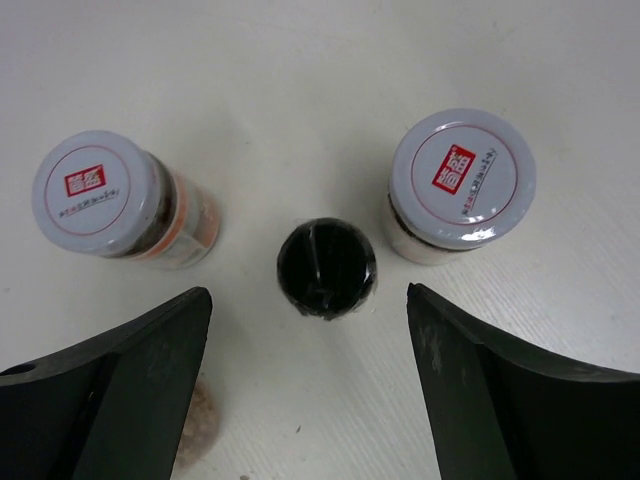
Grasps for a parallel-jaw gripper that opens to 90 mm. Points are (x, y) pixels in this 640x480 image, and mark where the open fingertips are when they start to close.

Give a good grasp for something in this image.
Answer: [[292, 327], [370, 218]]

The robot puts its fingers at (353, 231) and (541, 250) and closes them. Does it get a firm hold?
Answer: No

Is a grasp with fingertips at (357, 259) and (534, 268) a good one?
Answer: No

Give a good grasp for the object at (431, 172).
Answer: [[379, 149], [522, 242]]

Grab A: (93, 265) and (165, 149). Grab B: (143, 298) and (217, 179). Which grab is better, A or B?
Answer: A

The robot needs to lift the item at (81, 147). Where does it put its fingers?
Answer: [[95, 276], [157, 136]]

